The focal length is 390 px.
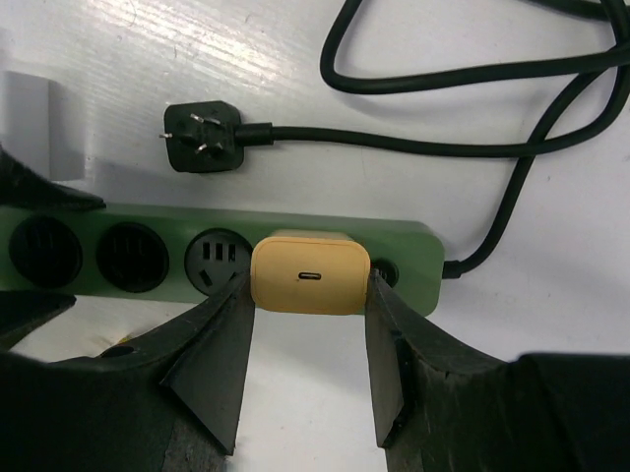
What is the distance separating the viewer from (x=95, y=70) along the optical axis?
19.9cm

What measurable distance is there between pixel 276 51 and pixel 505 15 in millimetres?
115

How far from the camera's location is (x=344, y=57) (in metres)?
0.20

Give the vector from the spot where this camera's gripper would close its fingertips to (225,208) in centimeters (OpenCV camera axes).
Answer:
(-4.9, -3.2, 6.7)

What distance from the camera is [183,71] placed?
199 millimetres

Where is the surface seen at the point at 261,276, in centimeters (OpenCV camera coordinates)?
(-2.2, 1.5, 14.0)

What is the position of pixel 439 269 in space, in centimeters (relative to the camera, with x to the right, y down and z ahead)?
(5.6, 1.7, 18.6)

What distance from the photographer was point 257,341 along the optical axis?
0.775 ft

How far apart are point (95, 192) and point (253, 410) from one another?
0.16m

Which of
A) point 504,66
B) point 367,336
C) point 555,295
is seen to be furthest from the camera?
point 555,295

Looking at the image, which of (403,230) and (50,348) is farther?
(50,348)

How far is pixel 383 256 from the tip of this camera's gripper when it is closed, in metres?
0.05

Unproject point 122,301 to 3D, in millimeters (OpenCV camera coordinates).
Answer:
(-121, 41, 232)

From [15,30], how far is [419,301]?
0.809 ft

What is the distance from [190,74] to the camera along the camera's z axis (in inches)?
7.83

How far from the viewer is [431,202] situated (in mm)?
213

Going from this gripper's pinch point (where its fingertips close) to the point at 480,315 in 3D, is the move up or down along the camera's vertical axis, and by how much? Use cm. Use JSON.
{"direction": "down", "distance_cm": 3.0}

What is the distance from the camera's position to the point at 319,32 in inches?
7.59

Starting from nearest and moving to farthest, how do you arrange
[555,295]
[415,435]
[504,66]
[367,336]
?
[415,435] → [367,336] → [504,66] → [555,295]

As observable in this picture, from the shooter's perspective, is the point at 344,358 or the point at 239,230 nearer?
the point at 239,230

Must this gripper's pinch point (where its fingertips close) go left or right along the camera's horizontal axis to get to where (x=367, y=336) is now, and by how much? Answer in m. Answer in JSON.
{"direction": "right", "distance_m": 0.021}

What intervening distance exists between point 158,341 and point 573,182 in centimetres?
21.9

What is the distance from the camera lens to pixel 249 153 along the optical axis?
20.8 centimetres

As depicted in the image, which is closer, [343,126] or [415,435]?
[415,435]

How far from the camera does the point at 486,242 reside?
0.21m

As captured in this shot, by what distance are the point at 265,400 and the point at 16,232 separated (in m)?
0.17

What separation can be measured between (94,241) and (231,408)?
5.03 inches
